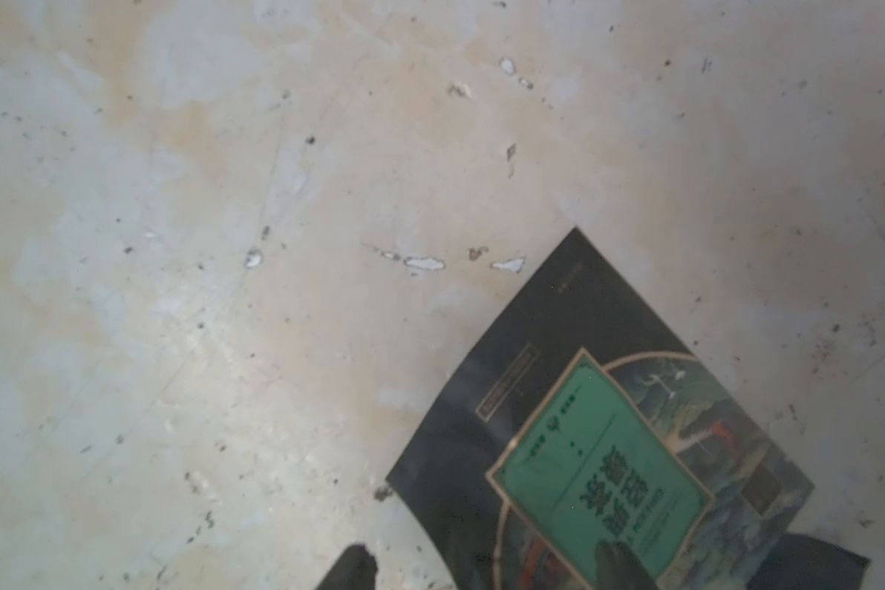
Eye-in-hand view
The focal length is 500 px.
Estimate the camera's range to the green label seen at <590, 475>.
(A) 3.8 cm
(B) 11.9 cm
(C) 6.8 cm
B
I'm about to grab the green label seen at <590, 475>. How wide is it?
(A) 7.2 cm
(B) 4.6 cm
B
